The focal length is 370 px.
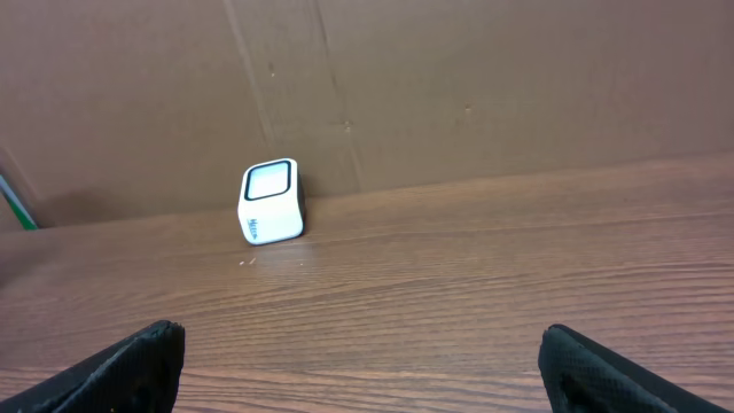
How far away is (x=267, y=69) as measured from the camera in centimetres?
59.4

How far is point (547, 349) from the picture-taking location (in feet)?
0.298

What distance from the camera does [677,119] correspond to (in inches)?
19.99

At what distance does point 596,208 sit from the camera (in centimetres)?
45.7

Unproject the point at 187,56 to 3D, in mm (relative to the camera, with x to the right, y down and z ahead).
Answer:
(-292, -245, 612)

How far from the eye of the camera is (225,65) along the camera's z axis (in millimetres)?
606

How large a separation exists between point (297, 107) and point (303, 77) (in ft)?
0.163

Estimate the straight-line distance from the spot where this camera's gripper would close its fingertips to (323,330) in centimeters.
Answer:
28.8

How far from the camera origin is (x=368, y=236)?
0.513 meters

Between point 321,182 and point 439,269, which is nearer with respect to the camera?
point 439,269

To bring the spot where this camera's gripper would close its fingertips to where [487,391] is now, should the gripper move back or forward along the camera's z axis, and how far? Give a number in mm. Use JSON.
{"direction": "forward", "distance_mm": 178}

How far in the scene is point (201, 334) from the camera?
1.308ft

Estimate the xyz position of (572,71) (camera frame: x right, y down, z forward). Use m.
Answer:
(0.287, -0.183, 0.507)

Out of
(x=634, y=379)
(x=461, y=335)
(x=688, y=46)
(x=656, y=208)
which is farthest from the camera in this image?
(x=688, y=46)

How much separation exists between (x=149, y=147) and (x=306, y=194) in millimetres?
324

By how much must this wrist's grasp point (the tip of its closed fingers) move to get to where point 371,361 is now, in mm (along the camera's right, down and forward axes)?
(6, 100, 225)

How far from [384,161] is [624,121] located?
1.158ft

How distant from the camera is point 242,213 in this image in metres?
0.534

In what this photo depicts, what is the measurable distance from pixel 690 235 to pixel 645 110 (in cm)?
21.8

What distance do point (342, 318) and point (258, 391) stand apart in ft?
0.333

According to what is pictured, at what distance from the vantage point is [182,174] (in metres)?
0.731

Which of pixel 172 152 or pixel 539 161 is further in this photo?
pixel 172 152

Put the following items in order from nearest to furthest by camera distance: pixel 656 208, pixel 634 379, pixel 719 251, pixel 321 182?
1. pixel 634 379
2. pixel 719 251
3. pixel 656 208
4. pixel 321 182

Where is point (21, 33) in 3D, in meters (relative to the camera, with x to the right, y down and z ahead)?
(-0.611, -0.305, 0.660)

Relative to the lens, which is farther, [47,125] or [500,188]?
[47,125]

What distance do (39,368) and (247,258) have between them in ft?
0.812

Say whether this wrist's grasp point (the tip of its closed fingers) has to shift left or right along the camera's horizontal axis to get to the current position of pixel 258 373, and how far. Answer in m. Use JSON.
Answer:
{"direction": "left", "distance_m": 0.094}
